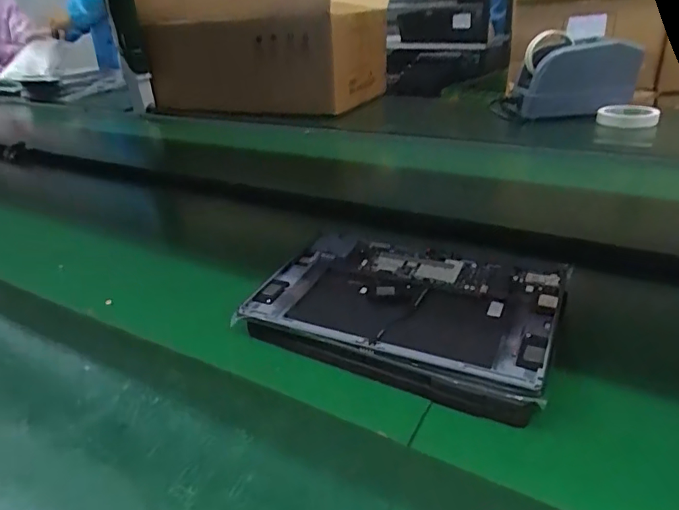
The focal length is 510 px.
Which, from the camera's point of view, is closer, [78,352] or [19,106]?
[78,352]

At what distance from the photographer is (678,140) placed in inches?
44.21

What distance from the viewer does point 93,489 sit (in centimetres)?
34.4

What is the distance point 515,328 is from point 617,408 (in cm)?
8.9

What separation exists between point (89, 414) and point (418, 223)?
41.4cm

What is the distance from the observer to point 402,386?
0.390 m

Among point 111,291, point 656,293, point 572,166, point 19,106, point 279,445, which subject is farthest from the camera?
point 19,106

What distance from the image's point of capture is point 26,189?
992 mm

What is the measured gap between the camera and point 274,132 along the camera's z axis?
1.079 meters

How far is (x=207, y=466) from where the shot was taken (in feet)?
1.118

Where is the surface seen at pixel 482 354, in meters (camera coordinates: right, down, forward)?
(0.108, 0.075, 0.388)

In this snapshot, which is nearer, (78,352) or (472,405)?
(472,405)

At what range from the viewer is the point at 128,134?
4.064 feet

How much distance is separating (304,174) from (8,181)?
2.045ft

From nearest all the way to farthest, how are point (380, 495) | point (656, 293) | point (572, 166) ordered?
1. point (380, 495)
2. point (656, 293)
3. point (572, 166)

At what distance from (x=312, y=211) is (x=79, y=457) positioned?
46.2 centimetres

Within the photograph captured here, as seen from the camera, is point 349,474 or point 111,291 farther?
point 111,291

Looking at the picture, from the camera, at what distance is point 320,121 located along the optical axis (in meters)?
1.043

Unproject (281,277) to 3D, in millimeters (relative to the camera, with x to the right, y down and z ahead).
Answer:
(-56, 22, 499)

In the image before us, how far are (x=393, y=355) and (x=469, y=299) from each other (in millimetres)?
102

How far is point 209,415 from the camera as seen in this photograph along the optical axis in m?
0.375

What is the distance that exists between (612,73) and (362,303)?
2.488 feet

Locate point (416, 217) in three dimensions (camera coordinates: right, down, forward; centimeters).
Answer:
(9.7, -4.7, 64.7)
